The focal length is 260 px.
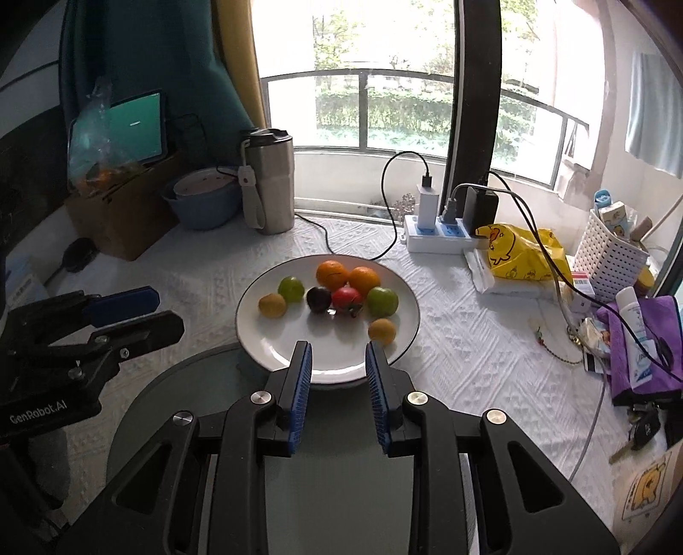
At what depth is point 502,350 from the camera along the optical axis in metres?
0.229

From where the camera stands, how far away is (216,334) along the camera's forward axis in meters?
0.261

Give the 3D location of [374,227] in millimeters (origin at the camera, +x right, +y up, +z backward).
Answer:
(60, 85, -426)

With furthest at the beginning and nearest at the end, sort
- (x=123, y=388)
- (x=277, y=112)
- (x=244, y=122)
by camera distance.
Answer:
1. (x=277, y=112)
2. (x=244, y=122)
3. (x=123, y=388)

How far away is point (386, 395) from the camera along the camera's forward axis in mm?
81

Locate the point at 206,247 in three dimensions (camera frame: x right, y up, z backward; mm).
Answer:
(-214, 51, -389)

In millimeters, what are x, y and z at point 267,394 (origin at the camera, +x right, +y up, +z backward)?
(-23, -39, -80)

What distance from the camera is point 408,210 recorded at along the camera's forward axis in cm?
158.9

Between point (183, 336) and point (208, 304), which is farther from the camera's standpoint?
point (208, 304)

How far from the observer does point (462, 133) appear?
0.349m

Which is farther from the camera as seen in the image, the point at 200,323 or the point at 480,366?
the point at 200,323

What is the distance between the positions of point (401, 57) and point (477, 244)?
1678mm

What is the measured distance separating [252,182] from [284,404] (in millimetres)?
336

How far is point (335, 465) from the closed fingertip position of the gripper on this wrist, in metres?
0.106

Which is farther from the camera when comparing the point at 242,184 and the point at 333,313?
the point at 242,184

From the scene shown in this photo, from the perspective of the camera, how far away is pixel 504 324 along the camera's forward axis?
25.5cm

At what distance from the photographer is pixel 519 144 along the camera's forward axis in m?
1.401

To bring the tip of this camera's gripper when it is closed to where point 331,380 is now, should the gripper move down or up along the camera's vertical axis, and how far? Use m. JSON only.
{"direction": "down", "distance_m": 0.038}

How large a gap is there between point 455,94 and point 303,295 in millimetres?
428

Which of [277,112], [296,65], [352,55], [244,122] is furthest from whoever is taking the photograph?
[277,112]

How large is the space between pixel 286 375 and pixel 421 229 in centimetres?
33.0

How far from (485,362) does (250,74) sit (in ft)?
1.650

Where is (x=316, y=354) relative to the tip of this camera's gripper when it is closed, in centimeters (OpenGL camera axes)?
(-2.1, -3.2, -10.6)

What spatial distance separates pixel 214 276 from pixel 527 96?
2103 millimetres

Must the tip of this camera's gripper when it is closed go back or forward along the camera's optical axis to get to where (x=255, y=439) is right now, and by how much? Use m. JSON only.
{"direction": "back", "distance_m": 0.067}

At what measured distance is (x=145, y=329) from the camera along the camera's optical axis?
10.5 centimetres

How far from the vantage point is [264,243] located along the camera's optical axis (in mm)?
396
